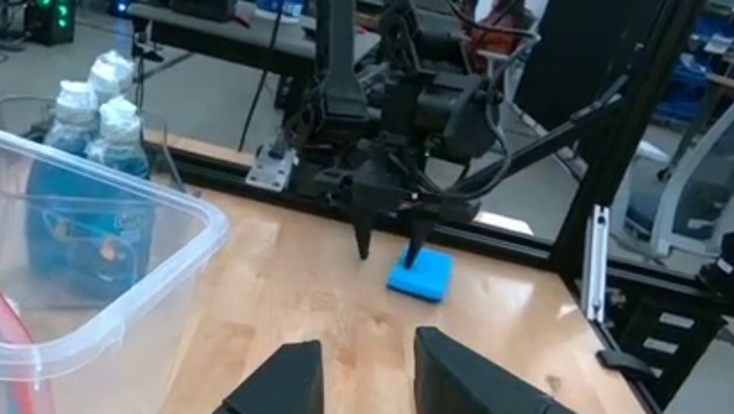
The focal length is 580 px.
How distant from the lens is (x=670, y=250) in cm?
237.9

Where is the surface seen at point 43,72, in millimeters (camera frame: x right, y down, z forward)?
(-2245, -935, 3864)

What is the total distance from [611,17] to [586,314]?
3.776 metres

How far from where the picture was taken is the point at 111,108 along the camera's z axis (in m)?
0.435

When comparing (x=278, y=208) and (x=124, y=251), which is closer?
(x=124, y=251)

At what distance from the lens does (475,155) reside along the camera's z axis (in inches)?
22.90

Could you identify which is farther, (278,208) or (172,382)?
(278,208)

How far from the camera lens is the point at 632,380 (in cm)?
60.0

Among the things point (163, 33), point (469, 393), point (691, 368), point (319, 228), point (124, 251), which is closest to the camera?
point (469, 393)

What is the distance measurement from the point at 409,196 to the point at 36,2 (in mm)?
4821

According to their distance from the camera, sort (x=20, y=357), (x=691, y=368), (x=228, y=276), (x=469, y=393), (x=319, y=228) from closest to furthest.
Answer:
(x=469, y=393) < (x=20, y=357) < (x=228, y=276) < (x=319, y=228) < (x=691, y=368)

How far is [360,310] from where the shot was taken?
22.82 inches

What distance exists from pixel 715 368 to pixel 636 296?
2.203 meters

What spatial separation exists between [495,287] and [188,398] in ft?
1.382

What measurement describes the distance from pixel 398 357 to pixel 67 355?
1.168 feet

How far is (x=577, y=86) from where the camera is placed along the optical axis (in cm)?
427.4

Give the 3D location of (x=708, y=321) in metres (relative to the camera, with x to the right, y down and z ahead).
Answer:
(0.462, 0.158, 0.828)

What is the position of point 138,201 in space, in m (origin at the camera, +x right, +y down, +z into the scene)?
(-0.151, -0.004, 0.369)

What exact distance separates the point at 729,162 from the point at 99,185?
2489 millimetres

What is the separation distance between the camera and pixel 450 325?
0.602 m

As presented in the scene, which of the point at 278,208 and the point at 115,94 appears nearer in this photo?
the point at 115,94

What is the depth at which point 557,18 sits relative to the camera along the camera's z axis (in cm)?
464.1

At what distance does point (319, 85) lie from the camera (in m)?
0.725
